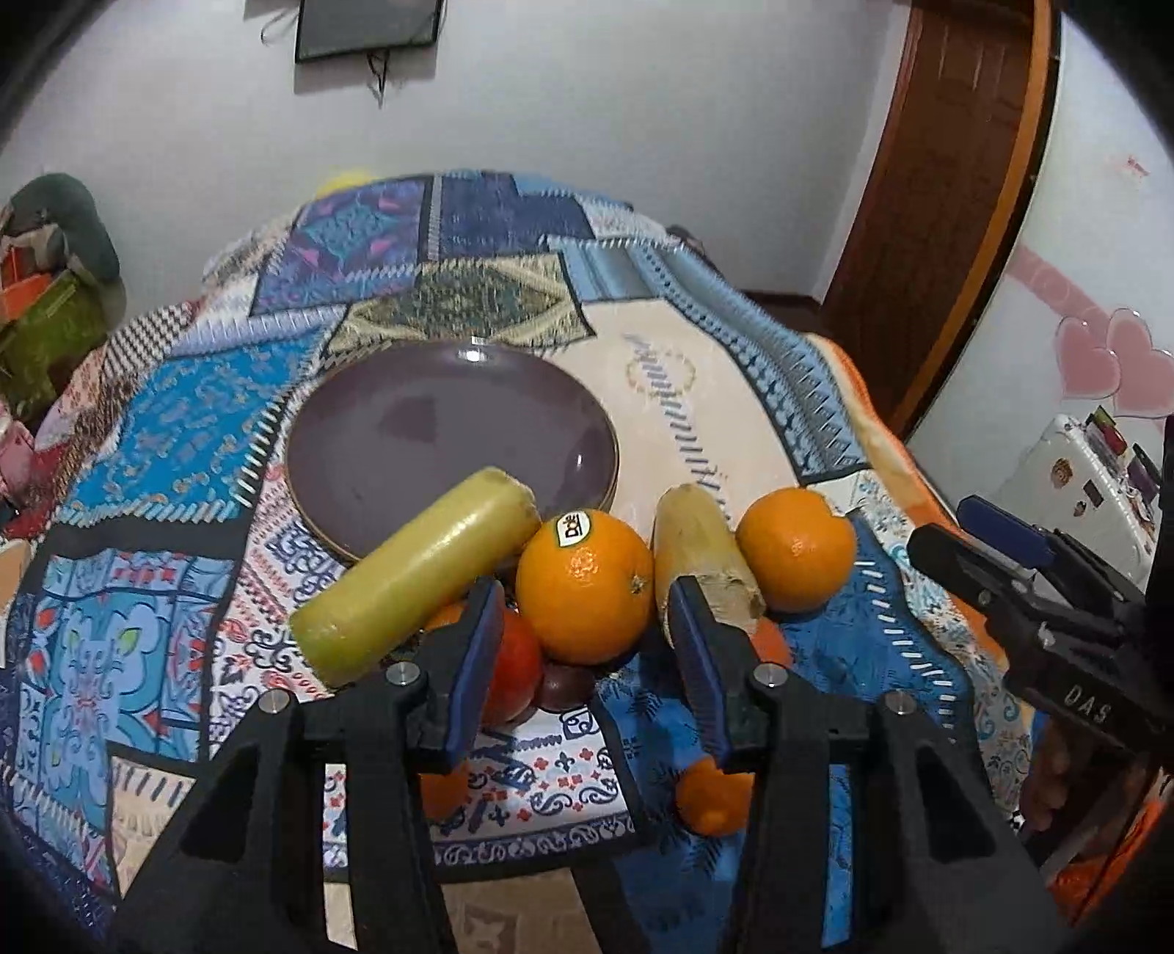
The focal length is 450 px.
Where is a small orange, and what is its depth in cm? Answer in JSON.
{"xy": [585, 571], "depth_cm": 16.3}
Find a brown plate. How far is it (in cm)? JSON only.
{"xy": [413, 419], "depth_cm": 27.1}
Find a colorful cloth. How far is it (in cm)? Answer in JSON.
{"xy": [523, 263], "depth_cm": 47.4}
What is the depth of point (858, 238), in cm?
163.1
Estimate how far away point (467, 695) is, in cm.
7.6
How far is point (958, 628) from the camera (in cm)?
20.8
